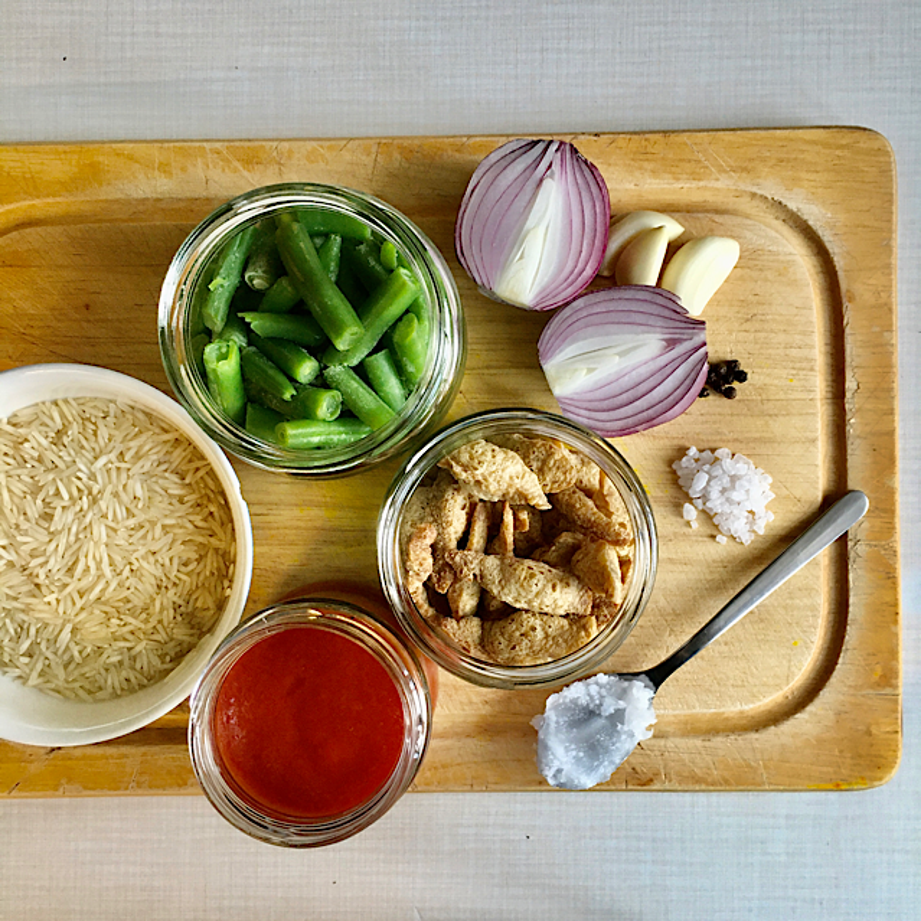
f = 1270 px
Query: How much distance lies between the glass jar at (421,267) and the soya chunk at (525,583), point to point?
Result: The distance of the glass jar at (421,267) from the soya chunk at (525,583) is about 0.100 metres.
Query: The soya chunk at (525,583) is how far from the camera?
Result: In camera coordinates, the soya chunk at (525,583) has a depth of 0.376 metres.
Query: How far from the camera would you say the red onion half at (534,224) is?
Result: Looking through the camera, the red onion half at (534,224) is about 0.406 metres away.
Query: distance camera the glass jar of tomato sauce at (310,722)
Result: The z-distance from the camera to the glass jar of tomato sauce at (310,722) is 0.382 metres.
